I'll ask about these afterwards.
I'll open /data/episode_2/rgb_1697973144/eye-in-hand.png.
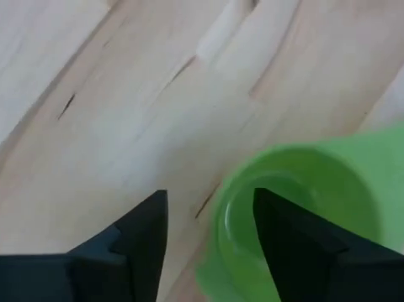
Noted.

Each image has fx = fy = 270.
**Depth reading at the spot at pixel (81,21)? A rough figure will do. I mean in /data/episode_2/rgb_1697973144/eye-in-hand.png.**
126 mm.

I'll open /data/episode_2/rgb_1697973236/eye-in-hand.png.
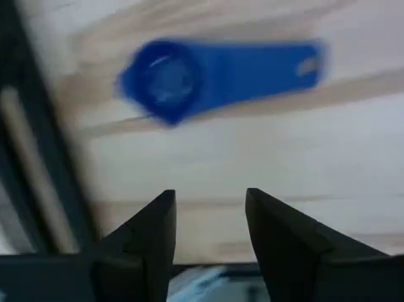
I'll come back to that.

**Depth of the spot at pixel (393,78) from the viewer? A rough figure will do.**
177 mm.

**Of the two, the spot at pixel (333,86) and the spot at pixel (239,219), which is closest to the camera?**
The spot at pixel (333,86).

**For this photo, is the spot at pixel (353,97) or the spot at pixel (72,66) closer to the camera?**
The spot at pixel (353,97).

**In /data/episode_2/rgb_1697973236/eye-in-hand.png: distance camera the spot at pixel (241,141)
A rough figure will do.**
216 mm.

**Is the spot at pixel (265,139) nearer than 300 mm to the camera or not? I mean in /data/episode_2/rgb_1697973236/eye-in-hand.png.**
Yep.

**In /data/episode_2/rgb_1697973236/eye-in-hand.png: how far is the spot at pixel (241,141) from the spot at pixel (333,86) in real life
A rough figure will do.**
73 mm.

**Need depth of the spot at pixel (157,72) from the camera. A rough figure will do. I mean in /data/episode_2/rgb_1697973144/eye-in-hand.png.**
129 mm.

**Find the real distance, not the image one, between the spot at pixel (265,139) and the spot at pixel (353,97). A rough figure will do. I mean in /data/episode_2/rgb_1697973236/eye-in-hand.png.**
63 mm.

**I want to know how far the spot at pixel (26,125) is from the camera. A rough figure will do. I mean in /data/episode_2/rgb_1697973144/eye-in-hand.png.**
120 mm.

